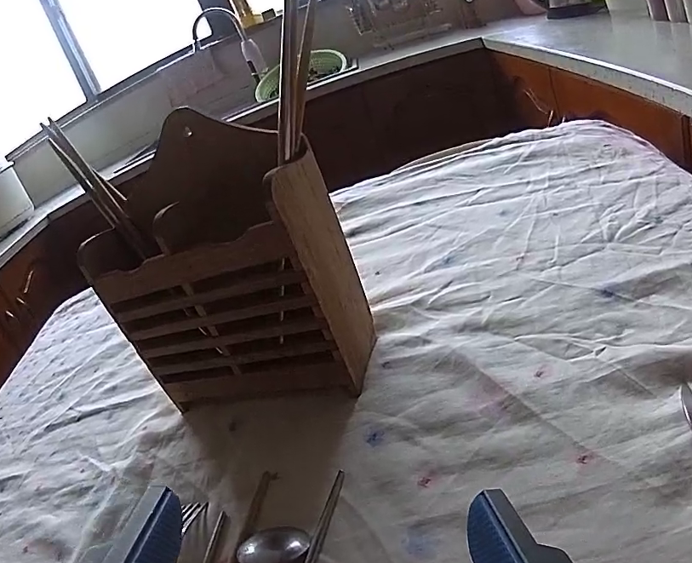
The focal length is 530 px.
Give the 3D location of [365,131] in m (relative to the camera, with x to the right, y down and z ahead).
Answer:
(0.056, -0.419, 1.425)

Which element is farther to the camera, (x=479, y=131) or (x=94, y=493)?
(x=479, y=131)

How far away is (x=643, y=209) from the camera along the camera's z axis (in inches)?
14.57

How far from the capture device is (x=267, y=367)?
12.57 inches

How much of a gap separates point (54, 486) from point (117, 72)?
218.3 centimetres

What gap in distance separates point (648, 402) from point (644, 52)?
25.87 inches

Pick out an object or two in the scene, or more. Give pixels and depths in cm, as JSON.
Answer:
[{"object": "spoon", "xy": [265, 562], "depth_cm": 21.7}]

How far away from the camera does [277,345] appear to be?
0.31 meters

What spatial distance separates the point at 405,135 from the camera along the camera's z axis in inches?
56.03

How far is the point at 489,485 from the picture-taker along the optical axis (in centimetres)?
22.0

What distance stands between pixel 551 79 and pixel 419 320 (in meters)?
0.77

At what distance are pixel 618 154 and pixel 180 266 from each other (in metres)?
0.43

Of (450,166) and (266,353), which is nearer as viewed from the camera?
(266,353)

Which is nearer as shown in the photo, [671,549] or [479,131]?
[671,549]

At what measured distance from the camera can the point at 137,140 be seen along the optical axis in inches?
78.21

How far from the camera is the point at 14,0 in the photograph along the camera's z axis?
181.3cm

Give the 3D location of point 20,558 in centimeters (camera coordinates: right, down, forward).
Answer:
(-22.4, 18.2, 27.1)

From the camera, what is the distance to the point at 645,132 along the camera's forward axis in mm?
595
